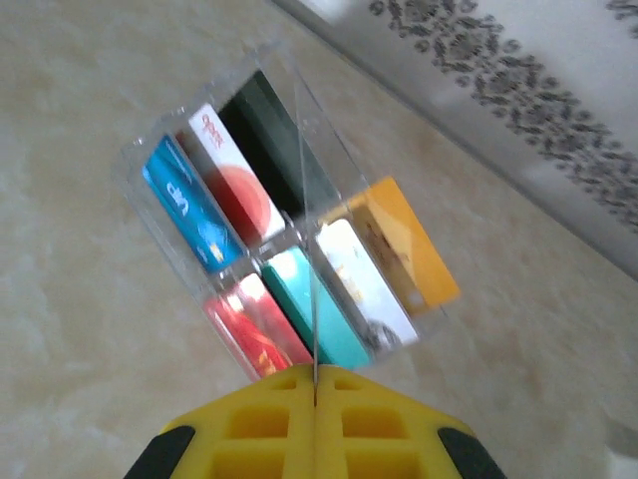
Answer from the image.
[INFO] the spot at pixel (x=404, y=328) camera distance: 9.5 inches
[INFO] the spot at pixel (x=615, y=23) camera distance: 12.8 inches
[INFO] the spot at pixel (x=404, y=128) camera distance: 16.3 inches
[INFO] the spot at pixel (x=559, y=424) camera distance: 17.1 inches
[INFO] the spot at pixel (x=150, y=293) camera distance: 10.1 inches
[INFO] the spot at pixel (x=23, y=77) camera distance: 9.8 inches
